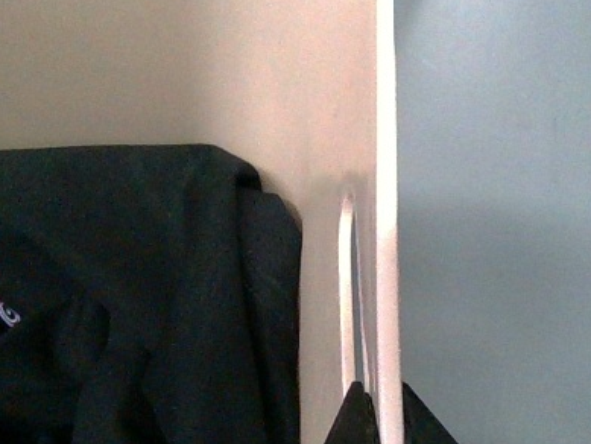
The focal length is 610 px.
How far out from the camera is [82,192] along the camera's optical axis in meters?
0.244

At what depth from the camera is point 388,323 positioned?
8.0 centimetres

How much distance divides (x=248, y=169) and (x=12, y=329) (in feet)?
0.399

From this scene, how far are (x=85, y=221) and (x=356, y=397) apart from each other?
183 millimetres

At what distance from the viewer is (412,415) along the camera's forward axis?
0.266 ft

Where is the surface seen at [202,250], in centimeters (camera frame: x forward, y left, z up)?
(21.8, 3.3, -1.0)

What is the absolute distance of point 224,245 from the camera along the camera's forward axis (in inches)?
8.52

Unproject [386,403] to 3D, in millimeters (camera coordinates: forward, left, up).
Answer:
(78, -12, -24)

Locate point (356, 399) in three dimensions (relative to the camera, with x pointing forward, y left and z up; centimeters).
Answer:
(8.6, -0.9, -2.6)

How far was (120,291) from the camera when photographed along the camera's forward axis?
23.8 centimetres

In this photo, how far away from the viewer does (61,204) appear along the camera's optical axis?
0.244 m

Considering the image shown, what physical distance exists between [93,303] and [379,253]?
19.5 centimetres

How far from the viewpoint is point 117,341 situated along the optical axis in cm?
23.6

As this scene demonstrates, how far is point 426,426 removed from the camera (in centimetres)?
8.0

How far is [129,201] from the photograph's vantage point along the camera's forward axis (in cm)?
24.2
